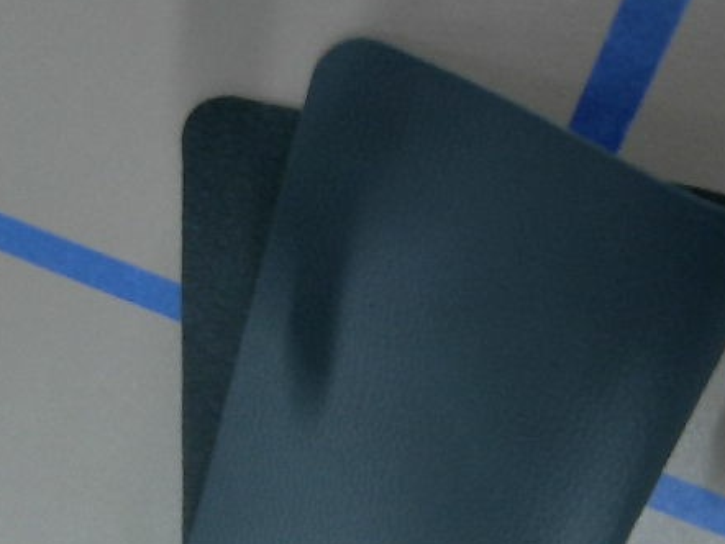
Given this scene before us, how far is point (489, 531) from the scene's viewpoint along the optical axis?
0.16m

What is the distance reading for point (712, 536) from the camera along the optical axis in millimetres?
164

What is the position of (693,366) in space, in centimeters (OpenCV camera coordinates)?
(5.9, 1.7, 13.3)

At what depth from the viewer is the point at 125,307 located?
18.2 centimetres

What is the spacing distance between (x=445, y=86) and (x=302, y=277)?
0.05 metres

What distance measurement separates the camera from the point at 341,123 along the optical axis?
0.14 metres

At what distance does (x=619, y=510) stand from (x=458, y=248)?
0.206 ft

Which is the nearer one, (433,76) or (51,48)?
(433,76)

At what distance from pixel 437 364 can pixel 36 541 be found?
0.15 metres

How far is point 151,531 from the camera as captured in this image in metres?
0.21

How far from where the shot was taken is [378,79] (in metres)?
0.13

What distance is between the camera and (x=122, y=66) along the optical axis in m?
0.16

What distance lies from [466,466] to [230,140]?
8.2 cm

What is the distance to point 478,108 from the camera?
0.13 m

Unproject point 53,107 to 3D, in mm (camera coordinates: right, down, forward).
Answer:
(-66, -35, 165)

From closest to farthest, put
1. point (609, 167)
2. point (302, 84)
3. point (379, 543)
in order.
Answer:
point (609, 167) → point (302, 84) → point (379, 543)

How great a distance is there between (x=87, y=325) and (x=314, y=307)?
66mm

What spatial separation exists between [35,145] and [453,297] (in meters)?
0.10

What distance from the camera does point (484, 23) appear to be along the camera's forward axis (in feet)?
0.43

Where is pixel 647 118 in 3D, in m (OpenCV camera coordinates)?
(0.050, -0.027, 0.130)

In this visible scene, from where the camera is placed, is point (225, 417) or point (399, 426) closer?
point (399, 426)

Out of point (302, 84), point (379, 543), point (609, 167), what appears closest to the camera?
point (609, 167)

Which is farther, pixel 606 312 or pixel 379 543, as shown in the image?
pixel 379 543
